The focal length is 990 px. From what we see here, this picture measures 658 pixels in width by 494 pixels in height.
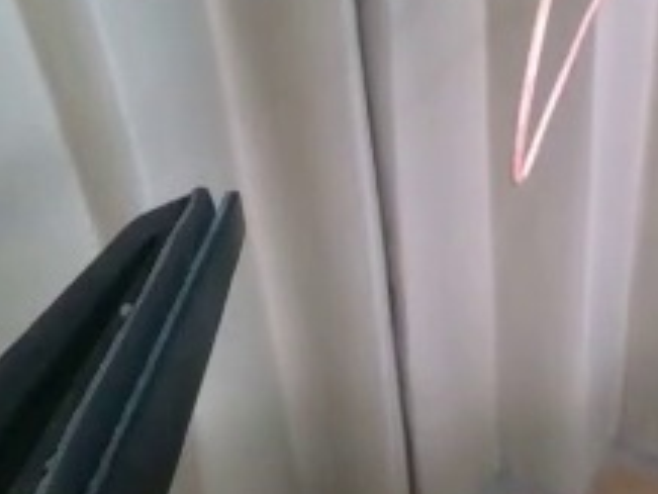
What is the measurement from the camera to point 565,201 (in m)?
0.97

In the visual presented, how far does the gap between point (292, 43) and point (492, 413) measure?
623 mm

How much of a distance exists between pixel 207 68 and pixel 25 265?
256 millimetres

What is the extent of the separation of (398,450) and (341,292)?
0.27 metres

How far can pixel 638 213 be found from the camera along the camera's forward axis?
1.05 m

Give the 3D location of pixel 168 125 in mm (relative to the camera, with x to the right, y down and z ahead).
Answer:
(-127, -100, 858)

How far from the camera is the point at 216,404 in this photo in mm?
1063

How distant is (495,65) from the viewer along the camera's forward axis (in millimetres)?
888

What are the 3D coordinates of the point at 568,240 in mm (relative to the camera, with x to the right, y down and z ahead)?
(246, -8, 1001)

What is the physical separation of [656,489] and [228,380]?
66.5cm

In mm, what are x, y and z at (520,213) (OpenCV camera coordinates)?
(196, -36, 1007)

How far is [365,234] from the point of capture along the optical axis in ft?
3.02

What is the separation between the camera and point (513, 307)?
1108mm

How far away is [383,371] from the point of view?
1059mm

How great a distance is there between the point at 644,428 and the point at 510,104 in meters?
0.61

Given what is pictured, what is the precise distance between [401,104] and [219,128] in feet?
0.53

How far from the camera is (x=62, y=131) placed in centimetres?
86.7

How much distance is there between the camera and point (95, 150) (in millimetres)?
862
